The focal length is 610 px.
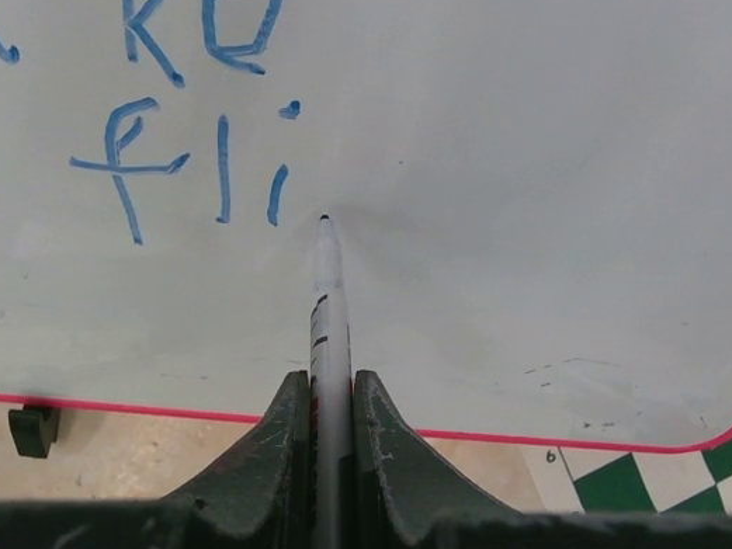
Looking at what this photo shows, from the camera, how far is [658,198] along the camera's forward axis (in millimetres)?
191

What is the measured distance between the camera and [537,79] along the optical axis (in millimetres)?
161

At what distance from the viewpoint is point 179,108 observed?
16.6cm

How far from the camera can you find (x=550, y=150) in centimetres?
17.7

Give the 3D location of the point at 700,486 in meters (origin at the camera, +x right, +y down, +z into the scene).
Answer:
(0.185, 0.117, 0.331)

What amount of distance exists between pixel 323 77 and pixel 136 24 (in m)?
0.05

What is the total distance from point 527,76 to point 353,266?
8.5 centimetres

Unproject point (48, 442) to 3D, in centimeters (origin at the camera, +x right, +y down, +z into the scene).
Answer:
(-14.5, 7.7, 27.0)

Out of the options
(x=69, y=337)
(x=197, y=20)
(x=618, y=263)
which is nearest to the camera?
(x=197, y=20)

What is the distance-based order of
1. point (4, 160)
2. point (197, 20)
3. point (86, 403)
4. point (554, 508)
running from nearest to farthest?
point (197, 20) → point (4, 160) → point (86, 403) → point (554, 508)

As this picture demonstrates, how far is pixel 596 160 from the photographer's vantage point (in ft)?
0.59

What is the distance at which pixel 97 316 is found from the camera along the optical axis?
0.759 ft

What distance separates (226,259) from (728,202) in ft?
0.54

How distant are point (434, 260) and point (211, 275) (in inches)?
3.11

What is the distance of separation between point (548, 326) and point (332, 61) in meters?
0.14

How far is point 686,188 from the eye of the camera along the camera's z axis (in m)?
0.19

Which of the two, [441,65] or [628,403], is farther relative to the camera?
[628,403]

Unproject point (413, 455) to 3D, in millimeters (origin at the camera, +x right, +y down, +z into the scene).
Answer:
(7, 27, 88)

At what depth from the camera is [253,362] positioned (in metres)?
0.25

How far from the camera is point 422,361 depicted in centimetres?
25.4

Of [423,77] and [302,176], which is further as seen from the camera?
[302,176]

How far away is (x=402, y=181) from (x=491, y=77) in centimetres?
4.0

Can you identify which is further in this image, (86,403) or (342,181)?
(86,403)
